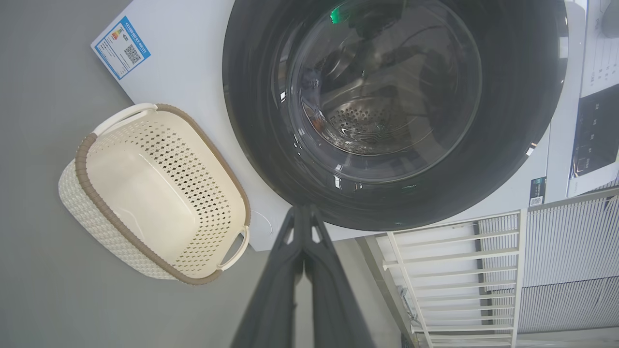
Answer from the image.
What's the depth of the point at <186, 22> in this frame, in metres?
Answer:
0.343 m
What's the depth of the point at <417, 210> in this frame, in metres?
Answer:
0.405 m
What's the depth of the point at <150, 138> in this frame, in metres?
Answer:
0.440 m
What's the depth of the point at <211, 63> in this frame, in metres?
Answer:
0.372 m
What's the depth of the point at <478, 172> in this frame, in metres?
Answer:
0.356 m
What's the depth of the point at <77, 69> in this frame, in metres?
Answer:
0.386 m
